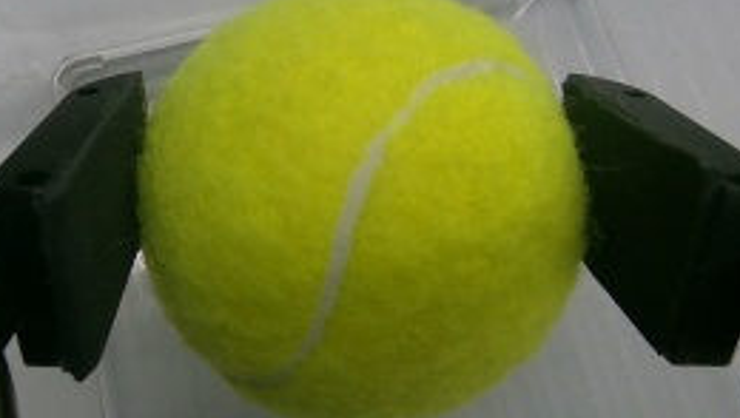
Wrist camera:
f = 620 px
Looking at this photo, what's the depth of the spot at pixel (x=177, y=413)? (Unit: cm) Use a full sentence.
The spot at pixel (x=177, y=413) appears at a camera distance of 14.6 centimetres.

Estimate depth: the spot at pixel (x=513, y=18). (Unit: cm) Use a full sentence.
From where the picture was taken, the spot at pixel (x=513, y=18) is about 17.7 centimetres away.

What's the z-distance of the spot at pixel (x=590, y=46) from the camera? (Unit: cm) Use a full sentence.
In this image, the depth of the spot at pixel (x=590, y=46) is roughly 17.8 centimetres.

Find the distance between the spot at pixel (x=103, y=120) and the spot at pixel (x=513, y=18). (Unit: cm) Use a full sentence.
Taking depth into account, the spot at pixel (x=103, y=120) and the spot at pixel (x=513, y=18) are 12.8 centimetres apart.

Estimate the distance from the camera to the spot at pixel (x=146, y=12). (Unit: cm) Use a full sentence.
The camera's distance to the spot at pixel (x=146, y=12) comes out to 16.6 centimetres.

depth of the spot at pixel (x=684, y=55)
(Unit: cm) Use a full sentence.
The camera sees the spot at pixel (x=684, y=55) at a depth of 18.1 centimetres.

